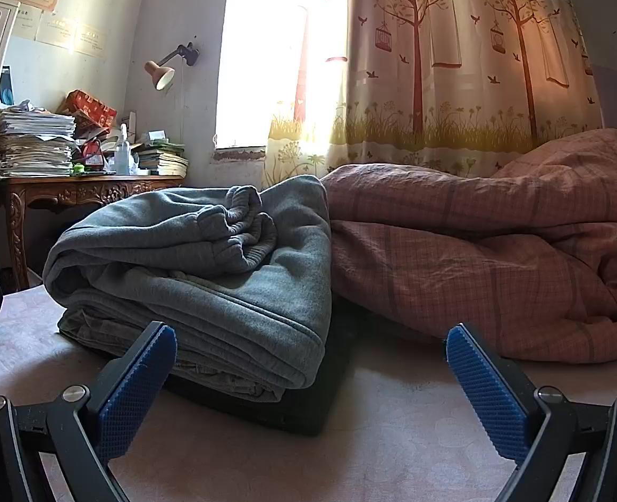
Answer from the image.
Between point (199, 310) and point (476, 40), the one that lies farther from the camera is point (476, 40).
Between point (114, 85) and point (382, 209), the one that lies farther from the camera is point (114, 85).
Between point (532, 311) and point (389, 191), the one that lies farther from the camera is point (389, 191).
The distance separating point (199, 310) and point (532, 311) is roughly 32.8 cm.
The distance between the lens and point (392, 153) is 120.6 cm.
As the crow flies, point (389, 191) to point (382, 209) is 2.5 cm.
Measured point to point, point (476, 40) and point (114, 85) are 183.9 cm apart.
